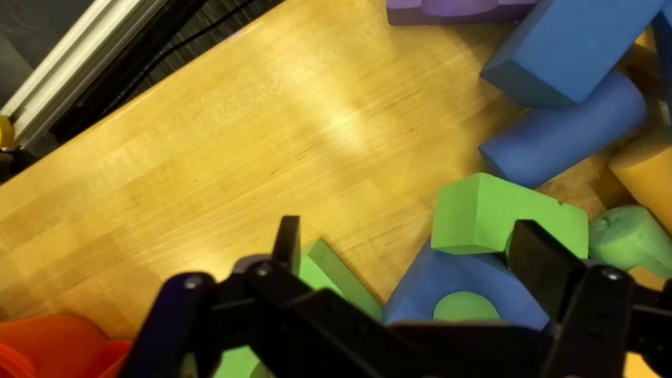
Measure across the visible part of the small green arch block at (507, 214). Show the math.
Physical span ≈ 8.2 cm
Edge pixels: (434, 212), (587, 217)
Span in the image = sqrt((587 - 434)^2 + (217 - 212)^2) = 153 px
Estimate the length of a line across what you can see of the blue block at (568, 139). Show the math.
Physical span ≈ 3.2 cm
Edge pixels: (550, 109), (580, 160)
Span in the image = sqrt((580 - 550)^2 + (160 - 109)^2) = 59 px
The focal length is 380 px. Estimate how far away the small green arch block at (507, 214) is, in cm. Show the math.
Depth = focal length * physical span / span in the image = 380 * 8.2 / 153 = 20.4 cm
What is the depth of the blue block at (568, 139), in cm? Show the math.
Depth = focal length * physical span / span in the image = 380 * 3.2 / 59 = 20.6 cm
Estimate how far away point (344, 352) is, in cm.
7.7
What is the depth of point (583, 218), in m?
0.212
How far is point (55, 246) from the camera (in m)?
0.323
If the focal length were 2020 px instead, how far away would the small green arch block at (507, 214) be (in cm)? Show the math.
Depth = focal length * physical span / span in the image = 2020 * 8.2 / 153 = 108.3 cm
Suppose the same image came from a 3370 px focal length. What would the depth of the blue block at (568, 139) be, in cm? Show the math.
Depth = focal length * physical span / span in the image = 3370 * 3.2 / 59 = 182.8 cm
